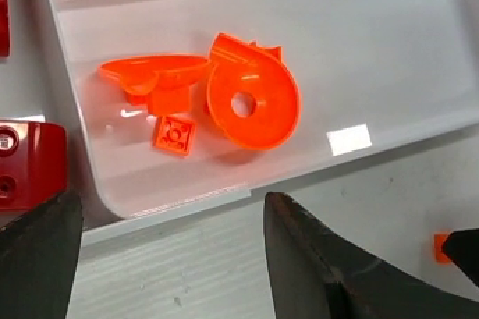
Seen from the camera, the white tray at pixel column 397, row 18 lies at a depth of 32 cm.
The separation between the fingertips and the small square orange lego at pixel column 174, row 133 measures 10 cm.
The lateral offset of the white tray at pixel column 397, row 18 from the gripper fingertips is 12 cm to the right.
